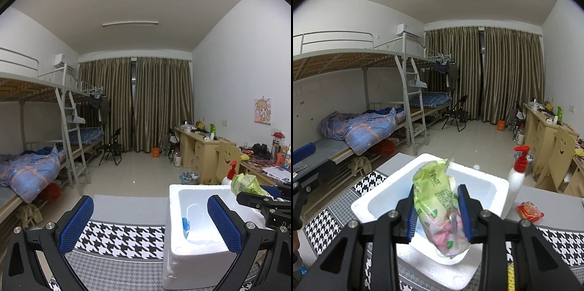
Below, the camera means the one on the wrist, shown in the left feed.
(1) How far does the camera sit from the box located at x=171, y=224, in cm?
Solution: 17 cm
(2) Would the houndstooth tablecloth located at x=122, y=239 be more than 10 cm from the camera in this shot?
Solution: Yep
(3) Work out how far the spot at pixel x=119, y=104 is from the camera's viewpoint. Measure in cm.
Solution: 367 cm
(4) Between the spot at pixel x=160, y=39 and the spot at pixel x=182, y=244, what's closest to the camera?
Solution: The spot at pixel x=182, y=244
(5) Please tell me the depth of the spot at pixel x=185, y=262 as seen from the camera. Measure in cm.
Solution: 12 cm
